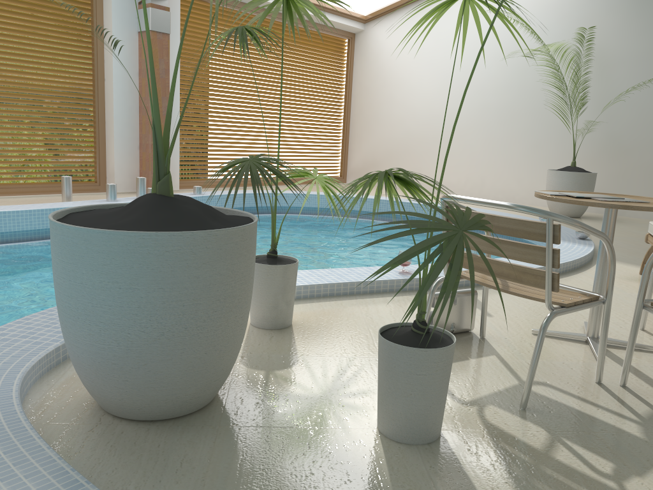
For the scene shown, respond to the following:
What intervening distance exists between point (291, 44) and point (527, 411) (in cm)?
957

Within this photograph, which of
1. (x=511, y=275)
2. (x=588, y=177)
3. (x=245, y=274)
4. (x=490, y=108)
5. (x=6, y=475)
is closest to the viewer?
(x=6, y=475)

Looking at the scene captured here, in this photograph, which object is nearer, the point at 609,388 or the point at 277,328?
the point at 609,388

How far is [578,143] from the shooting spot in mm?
8833

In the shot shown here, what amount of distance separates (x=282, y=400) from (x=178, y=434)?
40 centimetres

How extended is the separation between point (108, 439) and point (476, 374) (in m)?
1.43

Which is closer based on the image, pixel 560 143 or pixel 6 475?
pixel 6 475

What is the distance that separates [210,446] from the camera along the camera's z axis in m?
1.70

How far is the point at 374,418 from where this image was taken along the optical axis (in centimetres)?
192

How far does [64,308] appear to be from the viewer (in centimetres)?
171

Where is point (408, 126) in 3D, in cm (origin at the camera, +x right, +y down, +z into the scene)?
(157, -226, 1081)

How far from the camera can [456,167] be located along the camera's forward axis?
403 inches

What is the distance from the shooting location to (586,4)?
8534 millimetres

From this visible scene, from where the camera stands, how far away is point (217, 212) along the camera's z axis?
6.45ft

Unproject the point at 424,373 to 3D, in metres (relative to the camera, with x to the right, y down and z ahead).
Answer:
(0.30, 0.39, 1.71)

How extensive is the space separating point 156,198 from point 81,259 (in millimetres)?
315

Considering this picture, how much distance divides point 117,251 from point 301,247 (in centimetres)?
458

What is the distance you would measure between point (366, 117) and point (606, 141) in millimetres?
4581

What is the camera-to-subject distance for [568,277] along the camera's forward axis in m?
4.21

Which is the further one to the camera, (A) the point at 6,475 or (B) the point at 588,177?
(B) the point at 588,177

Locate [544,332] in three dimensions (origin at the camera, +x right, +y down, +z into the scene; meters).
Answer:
(0.79, 0.32, 2.03)

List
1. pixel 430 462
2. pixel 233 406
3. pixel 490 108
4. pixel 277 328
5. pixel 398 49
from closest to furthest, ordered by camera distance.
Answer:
pixel 430 462, pixel 233 406, pixel 277 328, pixel 490 108, pixel 398 49

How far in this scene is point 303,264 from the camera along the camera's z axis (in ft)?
17.5
